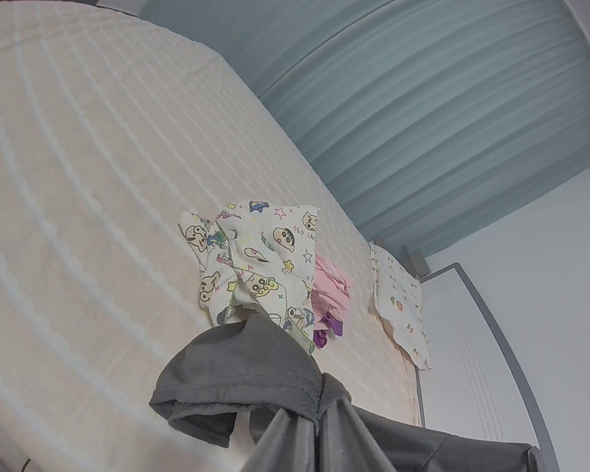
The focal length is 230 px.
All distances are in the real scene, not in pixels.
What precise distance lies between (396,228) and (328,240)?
40.83 inches

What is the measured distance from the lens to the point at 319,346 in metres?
0.47

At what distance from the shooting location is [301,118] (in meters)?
1.56

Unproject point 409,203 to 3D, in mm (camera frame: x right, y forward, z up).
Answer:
(826, 1575, 260)

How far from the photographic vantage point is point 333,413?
0.06 m

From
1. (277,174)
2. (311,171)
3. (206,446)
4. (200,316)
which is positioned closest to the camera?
(206,446)

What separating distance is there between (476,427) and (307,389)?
941mm

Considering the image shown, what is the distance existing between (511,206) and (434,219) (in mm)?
631

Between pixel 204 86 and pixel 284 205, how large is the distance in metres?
0.56

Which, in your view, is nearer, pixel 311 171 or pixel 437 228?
pixel 311 171

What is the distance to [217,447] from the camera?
0.21 meters

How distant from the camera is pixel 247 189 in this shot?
0.62 metres

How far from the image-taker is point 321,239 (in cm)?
83.6

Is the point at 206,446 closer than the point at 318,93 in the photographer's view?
Yes

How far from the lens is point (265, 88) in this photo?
1.54m

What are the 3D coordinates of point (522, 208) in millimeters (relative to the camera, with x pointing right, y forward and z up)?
(1675, 1260, 286)

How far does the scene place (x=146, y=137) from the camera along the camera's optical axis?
424 mm

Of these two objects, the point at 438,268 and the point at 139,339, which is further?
the point at 438,268

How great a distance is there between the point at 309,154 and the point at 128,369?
5.374 ft

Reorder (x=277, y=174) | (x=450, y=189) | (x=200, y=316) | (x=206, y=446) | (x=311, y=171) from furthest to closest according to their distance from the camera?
(x=450, y=189)
(x=311, y=171)
(x=277, y=174)
(x=200, y=316)
(x=206, y=446)

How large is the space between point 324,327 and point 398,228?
55.84 inches

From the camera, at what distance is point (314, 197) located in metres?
1.06

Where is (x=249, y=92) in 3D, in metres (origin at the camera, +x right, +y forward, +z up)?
(-0.261, 1.201, 0.803)
